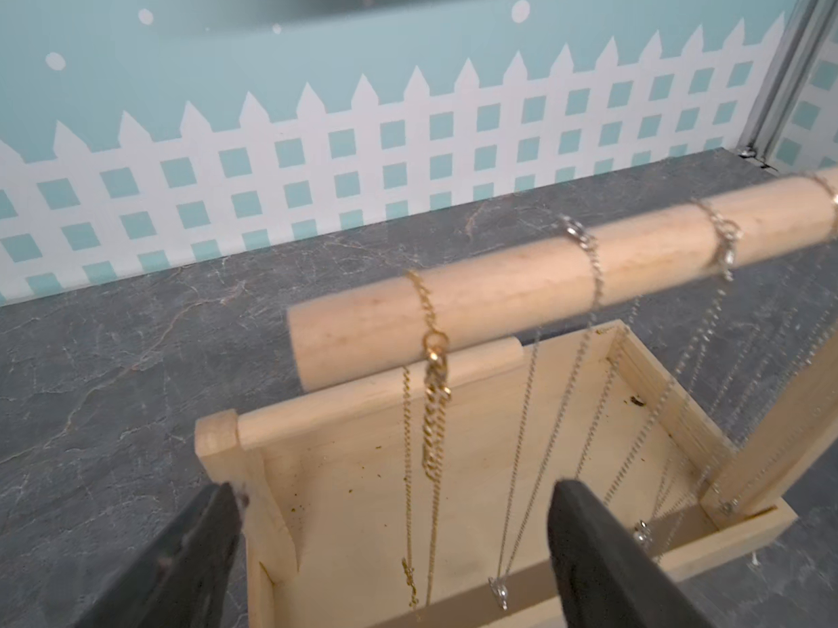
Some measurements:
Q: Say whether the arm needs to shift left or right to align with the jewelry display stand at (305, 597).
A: Left.
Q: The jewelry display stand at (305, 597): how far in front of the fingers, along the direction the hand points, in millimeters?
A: 92 mm.
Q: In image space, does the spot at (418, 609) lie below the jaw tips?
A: Yes.
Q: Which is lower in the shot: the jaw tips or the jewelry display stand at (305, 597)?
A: The jewelry display stand at (305, 597).
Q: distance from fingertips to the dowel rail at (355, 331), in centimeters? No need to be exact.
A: 4 cm.
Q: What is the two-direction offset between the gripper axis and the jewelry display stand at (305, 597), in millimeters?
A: Left by 45 mm / down by 202 mm.
